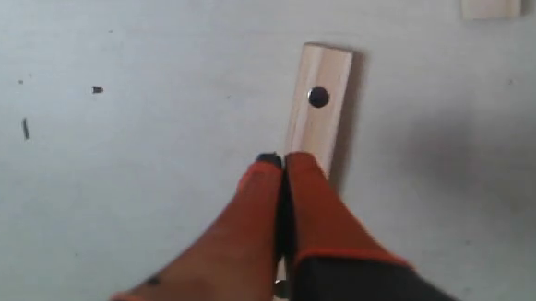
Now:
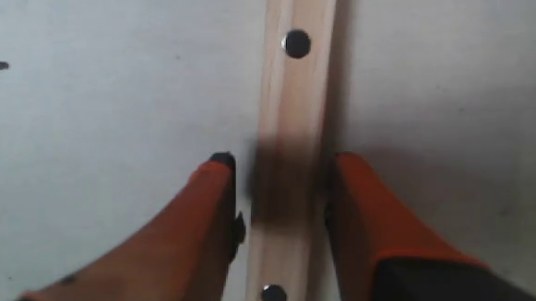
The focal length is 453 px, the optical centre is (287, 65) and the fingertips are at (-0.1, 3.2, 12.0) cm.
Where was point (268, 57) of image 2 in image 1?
[296, 105]
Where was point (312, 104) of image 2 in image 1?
[326, 142]
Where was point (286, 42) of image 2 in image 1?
[310, 95]
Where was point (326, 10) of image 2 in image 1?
[342, 74]
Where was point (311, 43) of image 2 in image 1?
[329, 98]
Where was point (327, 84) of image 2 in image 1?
[338, 128]
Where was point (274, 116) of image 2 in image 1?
[297, 147]
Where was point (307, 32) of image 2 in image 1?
[327, 89]
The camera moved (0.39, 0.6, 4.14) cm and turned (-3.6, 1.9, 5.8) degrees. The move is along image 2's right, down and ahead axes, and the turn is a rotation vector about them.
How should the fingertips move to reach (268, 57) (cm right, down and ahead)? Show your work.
Match in image 1: (296, 105)
Lens distortion: small
Without the rotation = (296, 105) rotated by (3.6, -1.9, -5.8) degrees = (284, 76)
Disparity in y = 76 - 57 = 19 px
Pixels from centre = 76 - 65 = 11 px
Depth = (focal length × move down - pixels from centre × move ahead) / disparity = (453 × 0.6 - 11 × 4.14) / 19 = (271.8 - 45.54) / 19 = 226.26 / 19 = 11.9 cm
Right of the camera = (x - centre x) × depth / focal length = (268 - 287) × 11.9 / 453 = -0.5 cm
Down from the camera = (y - centre y) × depth / focal length = (57 - 65) × 11.9 / 453 = -0.2 cm
Offset = (right, down, depth) - fingertips = (-0.5, -0.2, 11.9) - (-0.1, 3.2, 12.0) = (-0.4, -3.4, -0.1) cm
Between the fingers? no
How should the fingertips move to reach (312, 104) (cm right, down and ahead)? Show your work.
Match in image 1: (326, 142)
Lens distortion: small
Without the rotation = (326, 142) rotated by (3.6, -1.9, -5.8) degrees = (317, 109)
Disparity in x = 317 - 312 = 5 px, too small to triangulate
Depth ≈ 11.5 cm
Right of the camera = (x - centre x) × depth / focal length = (312 - 287) × 11.5 / 453 = 0.6 cm
Down from the camera = (y - centre y) × depth / focal length = (104 - 65) × 11.5 / 453 = 1.0 cm
Offset = (right, down, depth) - fingertips = (0.6, 1.0, 11.5) - (-0.1, 3.2, 12.0) = (0.7, -2.2, -0.5) cm
Between the fingers? no
